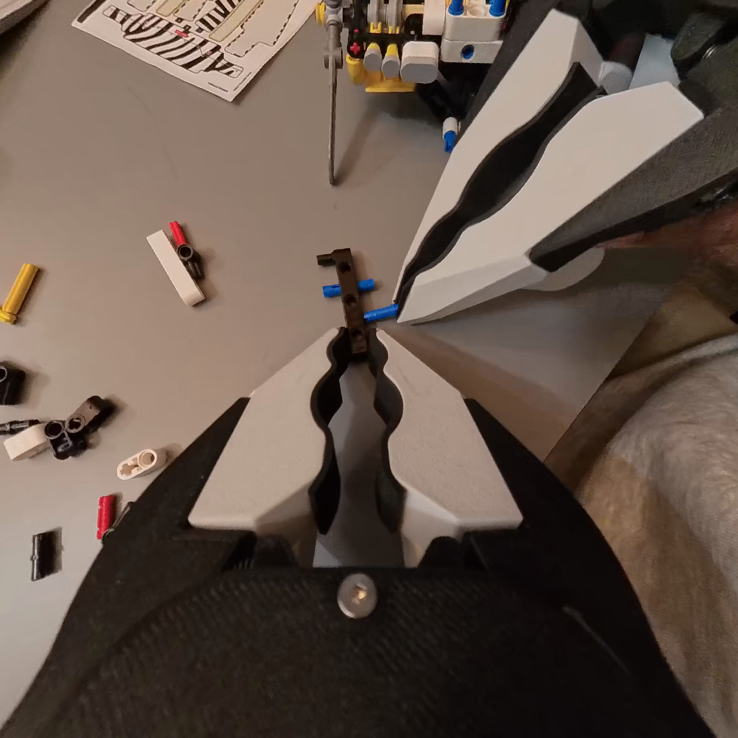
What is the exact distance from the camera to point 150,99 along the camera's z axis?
0.17 m

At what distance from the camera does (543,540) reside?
0.06m

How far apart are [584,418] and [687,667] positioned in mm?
88

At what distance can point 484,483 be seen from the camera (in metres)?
0.07

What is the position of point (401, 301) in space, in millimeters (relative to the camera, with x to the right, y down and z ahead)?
(14, -28, 141)

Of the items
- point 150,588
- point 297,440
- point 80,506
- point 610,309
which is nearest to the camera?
point 150,588

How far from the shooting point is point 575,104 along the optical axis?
0.10 meters

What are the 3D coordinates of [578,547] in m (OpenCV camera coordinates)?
(0.038, 0.032, 0.061)

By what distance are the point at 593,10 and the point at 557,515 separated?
5.09 inches

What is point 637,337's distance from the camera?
18.1 centimetres

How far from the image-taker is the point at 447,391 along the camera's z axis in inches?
3.89

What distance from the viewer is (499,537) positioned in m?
0.06

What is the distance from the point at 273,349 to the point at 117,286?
78 millimetres

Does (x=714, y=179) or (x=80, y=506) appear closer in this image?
(x=714, y=179)

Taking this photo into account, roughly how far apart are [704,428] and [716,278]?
48.5cm

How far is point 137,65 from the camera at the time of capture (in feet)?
0.58

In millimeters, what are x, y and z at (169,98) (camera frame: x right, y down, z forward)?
(-106, -143, 175)

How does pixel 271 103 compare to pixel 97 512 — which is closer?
pixel 97 512

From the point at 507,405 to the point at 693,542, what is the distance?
0.07m

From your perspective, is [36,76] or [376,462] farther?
[36,76]

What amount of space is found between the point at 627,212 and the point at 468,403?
58mm

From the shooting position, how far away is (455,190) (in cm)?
11.9

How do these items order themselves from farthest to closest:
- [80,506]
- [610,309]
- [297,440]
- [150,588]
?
[610,309] > [80,506] > [297,440] > [150,588]
